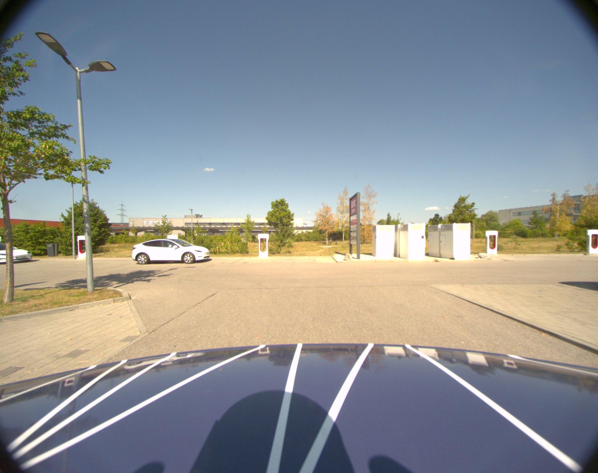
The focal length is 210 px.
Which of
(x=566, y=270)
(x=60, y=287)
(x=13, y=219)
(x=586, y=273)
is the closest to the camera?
(x=60, y=287)

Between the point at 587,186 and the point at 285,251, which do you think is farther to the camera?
the point at 587,186

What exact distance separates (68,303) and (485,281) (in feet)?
40.7

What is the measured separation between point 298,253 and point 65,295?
14831 millimetres

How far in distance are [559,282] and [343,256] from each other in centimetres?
1050

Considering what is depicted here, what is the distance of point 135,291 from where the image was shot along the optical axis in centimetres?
672

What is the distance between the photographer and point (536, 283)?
21.9ft

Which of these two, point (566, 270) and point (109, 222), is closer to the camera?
point (566, 270)

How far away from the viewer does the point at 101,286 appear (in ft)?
24.5

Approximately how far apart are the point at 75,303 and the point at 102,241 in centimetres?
2326

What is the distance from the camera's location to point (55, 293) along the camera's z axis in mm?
6513

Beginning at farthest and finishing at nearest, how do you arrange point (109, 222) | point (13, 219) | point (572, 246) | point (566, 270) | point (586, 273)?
1. point (13, 219)
2. point (109, 222)
3. point (572, 246)
4. point (566, 270)
5. point (586, 273)

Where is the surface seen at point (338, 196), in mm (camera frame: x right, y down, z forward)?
(6380, -6952, 34632)

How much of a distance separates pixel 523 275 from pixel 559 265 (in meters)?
5.99

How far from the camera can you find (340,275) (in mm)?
8920

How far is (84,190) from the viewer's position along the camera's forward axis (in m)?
4.94

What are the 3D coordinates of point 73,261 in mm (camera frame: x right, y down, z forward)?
(-17195, 1704, 15896)

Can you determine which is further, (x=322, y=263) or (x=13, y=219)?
(x=13, y=219)

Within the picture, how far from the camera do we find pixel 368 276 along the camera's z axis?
8565 millimetres

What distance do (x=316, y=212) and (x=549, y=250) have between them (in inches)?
969

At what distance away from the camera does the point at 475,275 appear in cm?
845

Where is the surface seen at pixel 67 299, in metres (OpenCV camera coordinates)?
(-6.14, 1.60, 5.54)

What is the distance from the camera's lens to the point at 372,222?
3214 cm
